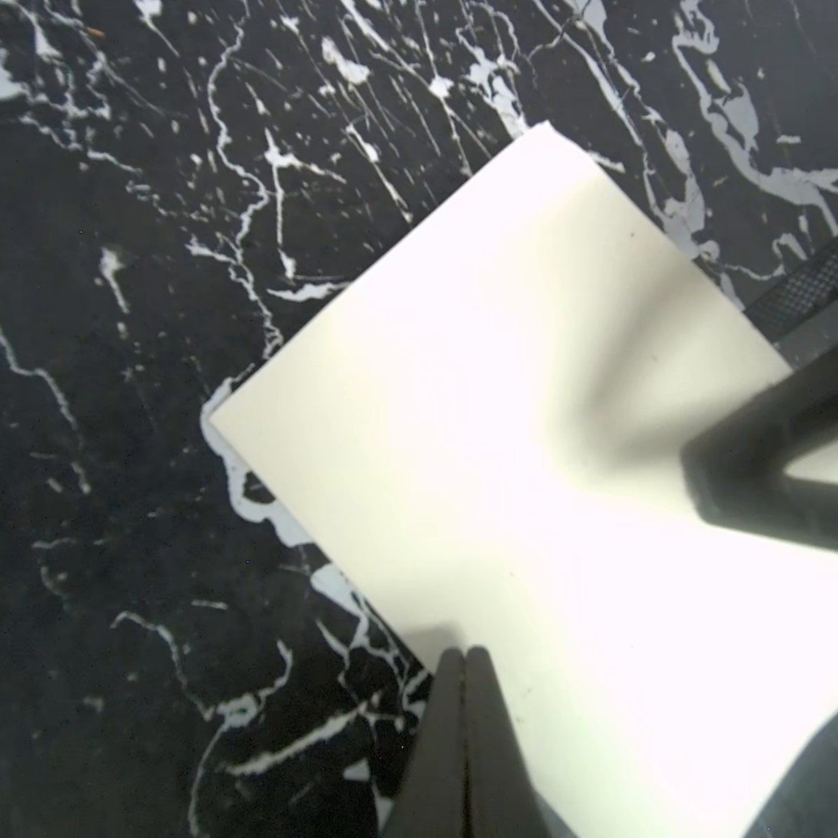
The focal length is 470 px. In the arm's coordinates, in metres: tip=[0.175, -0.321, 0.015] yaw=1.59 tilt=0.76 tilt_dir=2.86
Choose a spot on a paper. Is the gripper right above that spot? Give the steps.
Paper: at (470, 420)
Where the gripper would land: (462, 667)
Gap right in the image ≈ 0.001 m
Gap up in the image ≈ 0.050 m
Image right, in the arm's axes = (cos(yaw), sin(yaw)) = (cos(1.59), sin(1.59)) = (-0.019, 1.000)
Image up, in the arm's axes = (-sin(yaw), cos(yaw)) = (-1.000, -0.019)
Move = gap right × image right + gap up × image up = 0.001 × (-0.019, 1.000) + 0.050 × (-1.000, -0.019) = (-0.050, 0.000) m
New position = tip + move = (0.175, -0.321) + (-0.050, 0.000) = (0.125, -0.321) m
Length of the move = √((-0.050)² + 0.000²) = 0.050 m
Lined up (within 0.02 m)? 0.050 ≥ 0.02, so no
